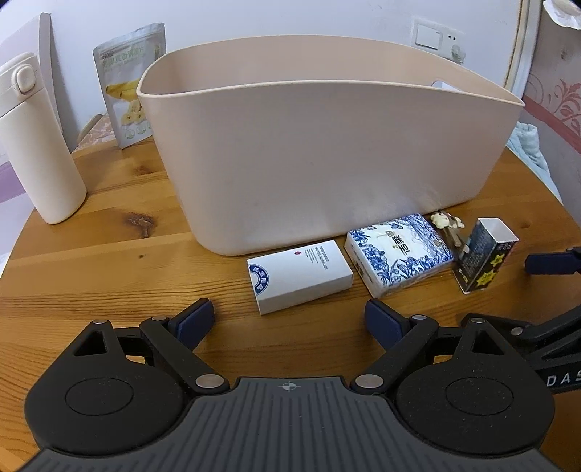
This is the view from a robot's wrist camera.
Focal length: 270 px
Say whether the bin located at (326, 155) sits closer to the lens than the spot at (63, 161) does. True or false? True
What's the as-the-crow-flies distance from the white box located at (299, 275) to the bin located at (326, 155)? I need it in cm. A rough figure will do. Reply in plain English. Straight line: 7 cm.
At what distance from the camera does the white box located at (299, 275) appear? I need it in cm. A rough figure will do. Reply in plain English. I'd say 16 cm.
Distance of the spot at (343, 345) relative to the spot at (222, 291)? I need it in cm. A rough figure will do. Reply in plain English. About 8 cm.
The spot at (63, 161) is how far from the spot at (336, 367)? I need it in cm. A rough figure will do. Reply in plain English. About 30 cm, straight-line.
